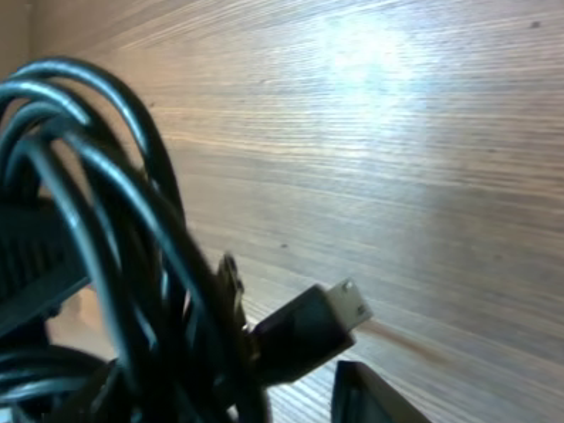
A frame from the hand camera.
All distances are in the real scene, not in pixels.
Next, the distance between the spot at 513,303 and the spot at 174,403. 20.9 cm
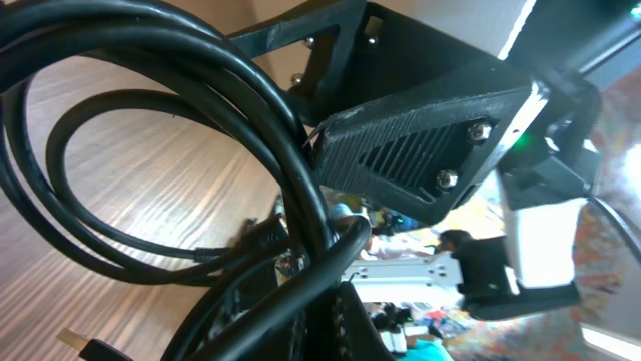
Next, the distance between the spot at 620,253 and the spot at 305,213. 366.8 cm
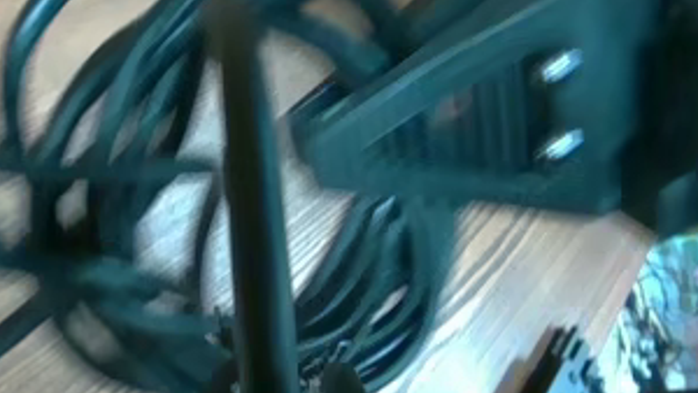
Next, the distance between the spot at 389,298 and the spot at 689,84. 9.1 cm
